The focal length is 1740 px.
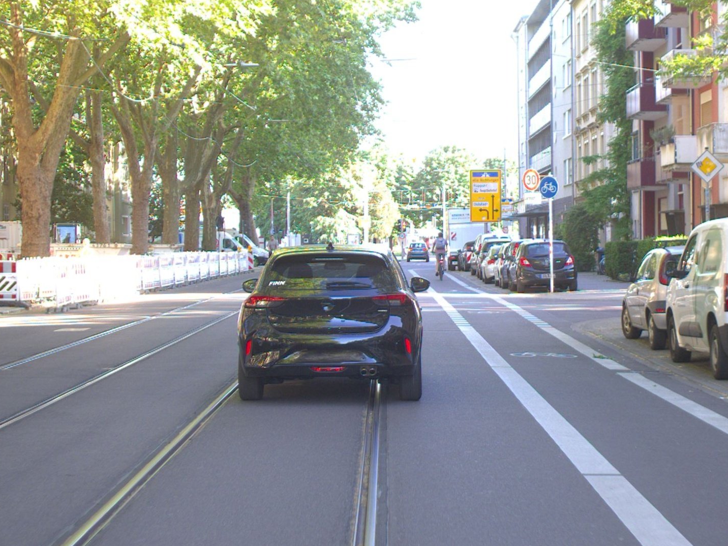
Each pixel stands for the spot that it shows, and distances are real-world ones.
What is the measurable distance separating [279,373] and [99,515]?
5.65 metres

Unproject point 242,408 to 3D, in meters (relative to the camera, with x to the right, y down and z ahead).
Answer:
(-1.09, 1.20, 15.60)

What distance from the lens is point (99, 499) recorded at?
10.2m

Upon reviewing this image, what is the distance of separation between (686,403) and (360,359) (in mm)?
3398

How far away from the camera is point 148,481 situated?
11.0 m

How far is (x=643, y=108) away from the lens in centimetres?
7308

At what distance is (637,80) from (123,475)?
62893 mm

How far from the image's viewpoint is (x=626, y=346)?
82.4ft

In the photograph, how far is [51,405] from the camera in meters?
16.1

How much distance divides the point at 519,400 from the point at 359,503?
6.65m

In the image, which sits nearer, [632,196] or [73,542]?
[73,542]

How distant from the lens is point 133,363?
21160 mm

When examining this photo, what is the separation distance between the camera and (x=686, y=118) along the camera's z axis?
66.2 metres

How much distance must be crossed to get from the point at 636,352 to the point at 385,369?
9644 millimetres

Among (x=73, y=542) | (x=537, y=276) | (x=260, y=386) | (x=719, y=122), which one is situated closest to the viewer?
(x=73, y=542)

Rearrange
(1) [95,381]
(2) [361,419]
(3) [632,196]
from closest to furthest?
(2) [361,419] → (1) [95,381] → (3) [632,196]

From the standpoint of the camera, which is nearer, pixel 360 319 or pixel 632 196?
pixel 360 319

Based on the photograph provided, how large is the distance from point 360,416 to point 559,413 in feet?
5.85

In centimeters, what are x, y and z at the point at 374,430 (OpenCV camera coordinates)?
(8, 122, 1367)

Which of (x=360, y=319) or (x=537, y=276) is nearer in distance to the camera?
(x=360, y=319)

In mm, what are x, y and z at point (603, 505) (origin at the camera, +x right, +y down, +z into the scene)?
(1380, 1328, 10023)

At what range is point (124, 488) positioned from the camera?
10.7m

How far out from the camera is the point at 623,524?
9.34 metres
